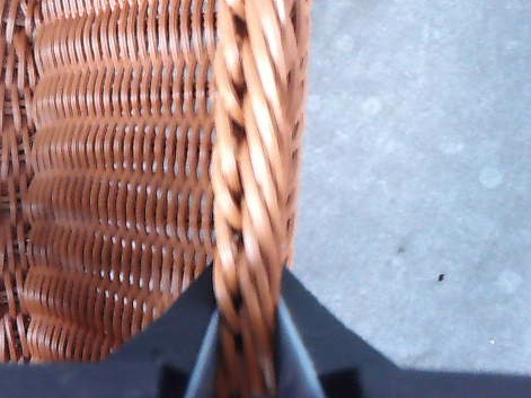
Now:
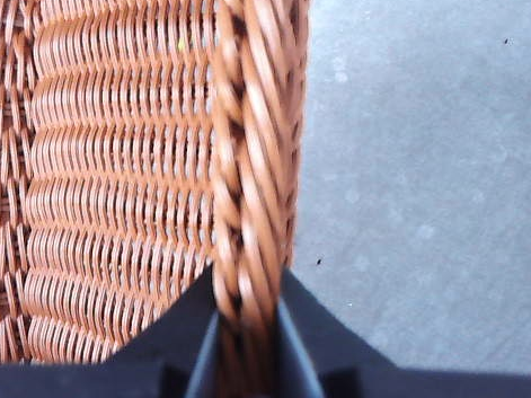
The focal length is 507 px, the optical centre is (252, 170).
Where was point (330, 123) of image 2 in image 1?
[452, 61]
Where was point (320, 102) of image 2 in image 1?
[434, 26]
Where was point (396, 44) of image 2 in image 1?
out of view
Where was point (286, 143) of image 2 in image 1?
moved
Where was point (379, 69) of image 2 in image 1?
out of view
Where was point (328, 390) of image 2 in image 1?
on the gripper
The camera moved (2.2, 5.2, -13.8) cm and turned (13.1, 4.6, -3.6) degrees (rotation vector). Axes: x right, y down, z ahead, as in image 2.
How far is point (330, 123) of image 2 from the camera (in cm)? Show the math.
In image 1: (452, 61)
Lens distortion: small
Without the rotation = (452, 61) rotated by (-13.1, -4.6, 3.6) degrees = (405, 191)
Disparity in x = 405 - 330 = 75 px
Pixels from centre = 405 - 252 = 153 px
Depth = (focal length * move right - pixels from centre * move ahead) / disparity = (507 * 2.2 - 153 * (-13.8)) / 75 = (1115.4 - (-2111.4)) / 75 = 3226.8 / 75 = 43.0 cm
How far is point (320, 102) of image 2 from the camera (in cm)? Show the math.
In image 1: (434, 26)
Lens distortion: small
Without the rotation = (434, 26) rotated by (-13.1, -4.6, 3.6) degrees = (388, 157)
Disparity in x = 388 - 320 = 68 px
Pixels from centre = 388 - 252 = 136 px
Depth = (focal length * move right - pixels from centre * move ahead) / disparity = (507 * 2.2 - 136 * (-13.8)) / 68 = (1115.4 - (-1876.8)) / 68 = 2992.2 / 68 = 44.0 cm
